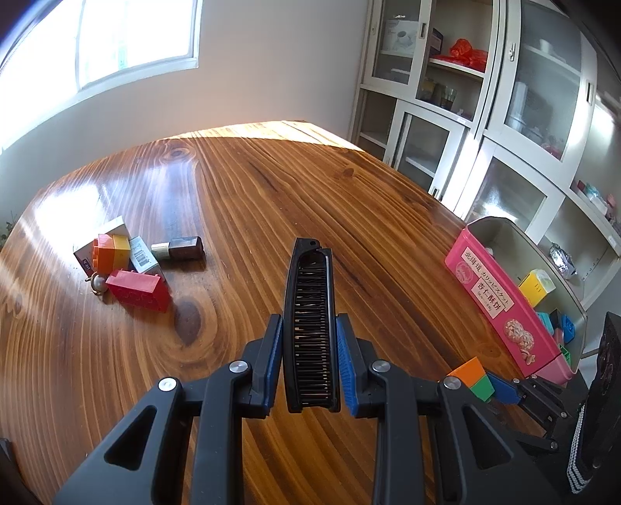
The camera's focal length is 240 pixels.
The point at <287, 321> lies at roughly 12 centimeters from the camera.
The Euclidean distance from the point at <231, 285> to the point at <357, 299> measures 12 centimeters.
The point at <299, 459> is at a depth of 12 centimeters.
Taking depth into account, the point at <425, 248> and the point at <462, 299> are 9 centimeters apart.
